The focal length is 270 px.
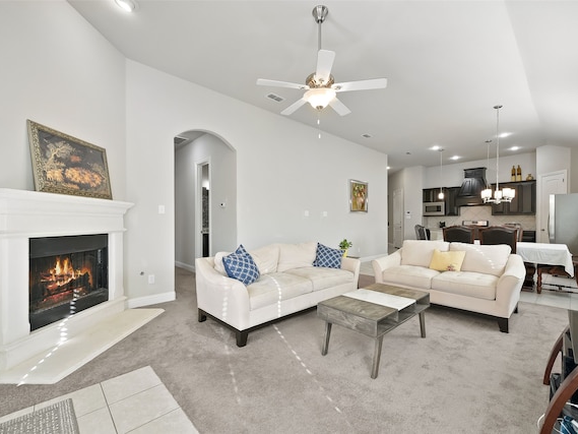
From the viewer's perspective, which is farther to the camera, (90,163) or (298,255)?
(298,255)

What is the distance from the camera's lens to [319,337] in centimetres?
263

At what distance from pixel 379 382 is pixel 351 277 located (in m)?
1.81

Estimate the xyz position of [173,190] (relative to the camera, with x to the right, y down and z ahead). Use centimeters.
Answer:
(-167, -38, 384)

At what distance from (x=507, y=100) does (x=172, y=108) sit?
5.19 meters

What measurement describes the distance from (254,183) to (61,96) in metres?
2.73

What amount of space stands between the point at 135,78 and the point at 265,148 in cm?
222

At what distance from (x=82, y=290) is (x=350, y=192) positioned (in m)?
5.67

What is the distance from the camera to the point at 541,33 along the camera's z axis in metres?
2.61

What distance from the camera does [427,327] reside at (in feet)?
9.41

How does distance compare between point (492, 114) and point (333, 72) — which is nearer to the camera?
point (333, 72)

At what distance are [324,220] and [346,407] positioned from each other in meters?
4.64

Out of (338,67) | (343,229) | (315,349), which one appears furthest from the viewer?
(343,229)

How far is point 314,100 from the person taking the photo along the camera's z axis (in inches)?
99.5

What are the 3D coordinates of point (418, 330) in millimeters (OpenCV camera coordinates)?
(1341, 1182, 2780)

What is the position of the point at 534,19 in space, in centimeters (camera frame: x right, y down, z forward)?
(227, -182, 247)

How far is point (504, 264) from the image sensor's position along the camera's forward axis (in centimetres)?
335

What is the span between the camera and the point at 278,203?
5120 millimetres

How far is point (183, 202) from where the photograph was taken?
6.39 meters

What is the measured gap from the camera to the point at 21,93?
2234 millimetres

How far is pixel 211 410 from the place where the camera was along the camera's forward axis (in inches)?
63.8

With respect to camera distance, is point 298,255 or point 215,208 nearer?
point 298,255

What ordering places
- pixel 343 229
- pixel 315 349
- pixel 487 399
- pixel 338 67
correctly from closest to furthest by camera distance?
pixel 487 399 < pixel 315 349 < pixel 338 67 < pixel 343 229
